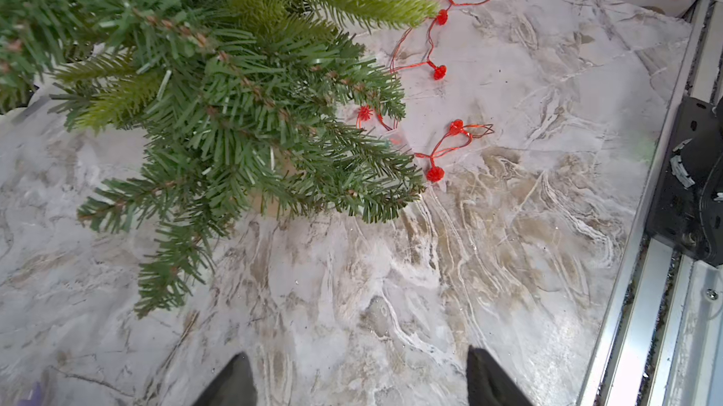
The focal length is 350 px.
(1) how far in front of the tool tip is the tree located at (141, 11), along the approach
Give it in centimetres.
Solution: Approx. 8.5 centimetres.
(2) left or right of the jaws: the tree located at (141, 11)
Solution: Left.
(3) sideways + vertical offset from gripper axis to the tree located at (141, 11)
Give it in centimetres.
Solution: Left 8.6 centimetres, then up 7.9 centimetres.
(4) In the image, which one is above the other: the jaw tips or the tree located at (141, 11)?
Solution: The tree located at (141, 11).
